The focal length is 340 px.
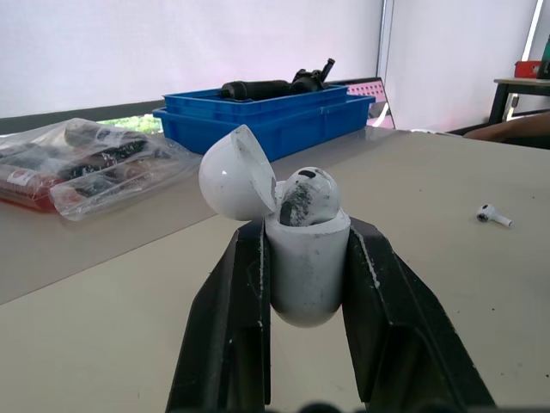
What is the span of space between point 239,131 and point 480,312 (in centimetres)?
18.7

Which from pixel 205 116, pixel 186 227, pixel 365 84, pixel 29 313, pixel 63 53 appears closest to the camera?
pixel 29 313

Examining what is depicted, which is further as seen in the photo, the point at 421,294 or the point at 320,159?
the point at 320,159

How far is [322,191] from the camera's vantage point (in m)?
0.08

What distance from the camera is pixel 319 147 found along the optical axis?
55.6cm

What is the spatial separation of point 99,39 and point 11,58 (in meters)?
0.16

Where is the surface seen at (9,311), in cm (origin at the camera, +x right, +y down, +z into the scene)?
(-16.2, 6.4, 20.1)

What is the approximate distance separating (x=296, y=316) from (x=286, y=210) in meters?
0.03

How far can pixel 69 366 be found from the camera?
163 mm

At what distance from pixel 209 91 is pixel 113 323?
0.47m

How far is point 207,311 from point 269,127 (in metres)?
0.40

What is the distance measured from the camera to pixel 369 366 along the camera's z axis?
65mm

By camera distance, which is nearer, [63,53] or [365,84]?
[63,53]

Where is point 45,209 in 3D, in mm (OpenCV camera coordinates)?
(-229, 3, 329)

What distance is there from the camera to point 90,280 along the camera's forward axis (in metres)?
0.23

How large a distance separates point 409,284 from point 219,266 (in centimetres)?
3.9

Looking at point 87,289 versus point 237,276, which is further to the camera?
point 87,289

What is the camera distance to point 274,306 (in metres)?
0.08

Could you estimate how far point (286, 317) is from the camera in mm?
82

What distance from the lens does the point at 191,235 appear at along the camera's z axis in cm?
28.8

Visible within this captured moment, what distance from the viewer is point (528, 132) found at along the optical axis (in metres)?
0.89

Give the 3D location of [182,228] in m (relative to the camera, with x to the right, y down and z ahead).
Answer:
(-0.084, 0.019, 0.300)

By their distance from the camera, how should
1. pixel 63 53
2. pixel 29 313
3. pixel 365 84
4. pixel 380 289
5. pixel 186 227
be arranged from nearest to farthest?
pixel 380 289 → pixel 29 313 → pixel 186 227 → pixel 63 53 → pixel 365 84
